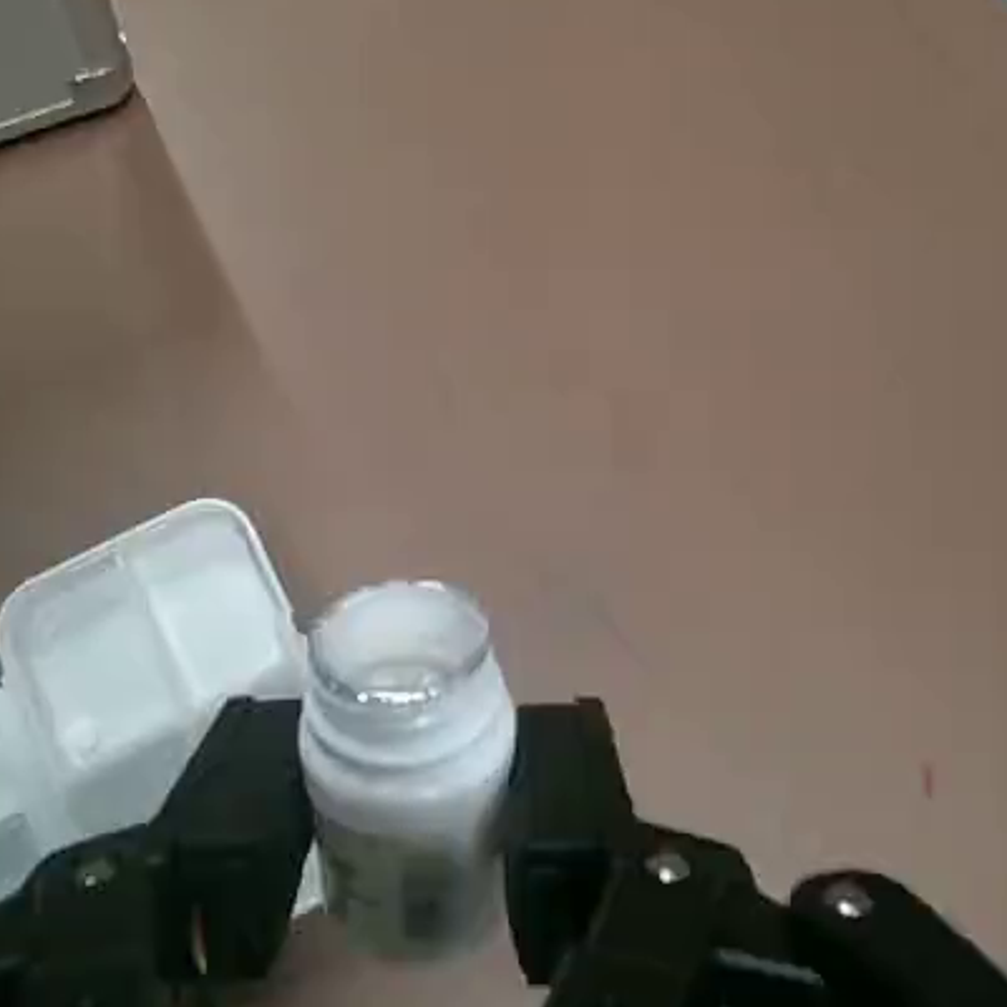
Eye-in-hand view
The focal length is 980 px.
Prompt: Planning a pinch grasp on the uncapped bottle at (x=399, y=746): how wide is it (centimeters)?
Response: 2.6 cm

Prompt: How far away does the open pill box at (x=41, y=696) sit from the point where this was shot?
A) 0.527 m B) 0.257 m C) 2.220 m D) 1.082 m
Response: B) 0.257 m

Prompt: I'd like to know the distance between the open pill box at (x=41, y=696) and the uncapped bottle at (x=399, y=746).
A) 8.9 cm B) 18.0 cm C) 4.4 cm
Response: B) 18.0 cm

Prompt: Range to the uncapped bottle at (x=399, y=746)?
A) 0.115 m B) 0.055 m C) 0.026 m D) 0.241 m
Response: A) 0.115 m

